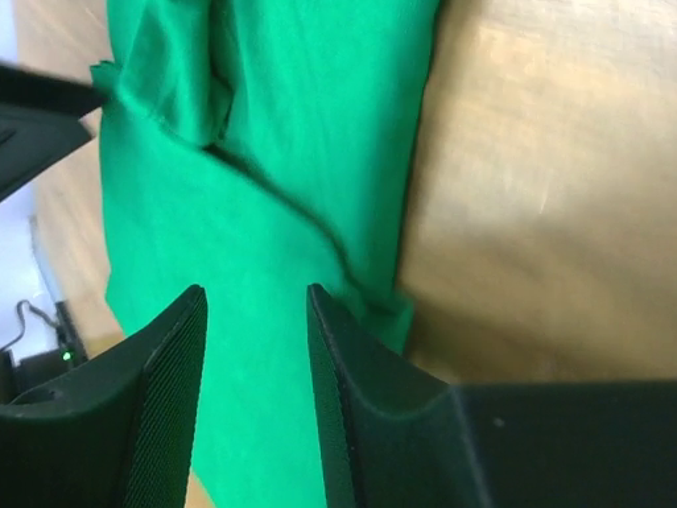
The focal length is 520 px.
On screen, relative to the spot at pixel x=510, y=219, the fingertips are lower.
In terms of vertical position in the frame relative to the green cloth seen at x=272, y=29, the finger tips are further down.
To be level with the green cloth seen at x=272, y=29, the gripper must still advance 6.4 cm.
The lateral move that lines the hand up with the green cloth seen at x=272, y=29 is 0.5 cm to the right.
